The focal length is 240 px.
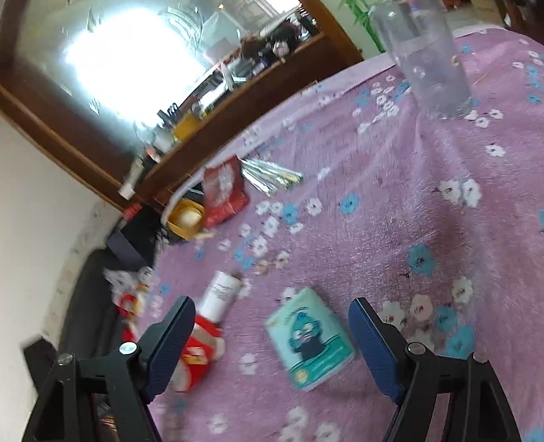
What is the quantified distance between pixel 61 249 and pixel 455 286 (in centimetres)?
176.9

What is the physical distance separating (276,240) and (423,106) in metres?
0.250

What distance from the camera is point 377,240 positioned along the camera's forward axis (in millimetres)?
200

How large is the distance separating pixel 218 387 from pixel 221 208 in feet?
0.887

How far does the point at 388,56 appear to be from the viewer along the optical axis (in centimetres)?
32.9

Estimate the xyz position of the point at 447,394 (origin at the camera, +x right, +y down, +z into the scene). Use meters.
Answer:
(0.113, 0.108, 0.092)

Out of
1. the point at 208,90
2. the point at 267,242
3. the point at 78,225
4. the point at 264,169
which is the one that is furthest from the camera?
the point at 78,225

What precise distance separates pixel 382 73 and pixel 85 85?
1.371 m

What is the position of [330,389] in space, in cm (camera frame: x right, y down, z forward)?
(4.6, 12.8, 14.8)

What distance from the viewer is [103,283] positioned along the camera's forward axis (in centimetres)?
109.4

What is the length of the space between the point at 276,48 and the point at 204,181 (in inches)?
14.72

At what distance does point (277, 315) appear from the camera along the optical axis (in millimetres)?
202

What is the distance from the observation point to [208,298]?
0.874ft

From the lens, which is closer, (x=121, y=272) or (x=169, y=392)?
(x=169, y=392)

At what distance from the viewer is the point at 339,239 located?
229mm

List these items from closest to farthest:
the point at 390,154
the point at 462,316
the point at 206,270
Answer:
1. the point at 462,316
2. the point at 390,154
3. the point at 206,270

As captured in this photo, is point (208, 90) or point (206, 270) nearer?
point (206, 270)

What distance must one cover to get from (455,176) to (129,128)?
132.2 cm

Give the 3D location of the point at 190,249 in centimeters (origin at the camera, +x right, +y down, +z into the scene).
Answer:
(-15.2, 5.2, 43.0)

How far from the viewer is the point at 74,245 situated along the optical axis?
1.186m

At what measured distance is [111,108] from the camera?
37.30 inches

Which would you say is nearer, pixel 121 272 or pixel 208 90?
pixel 208 90

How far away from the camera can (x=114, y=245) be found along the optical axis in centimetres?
107.8
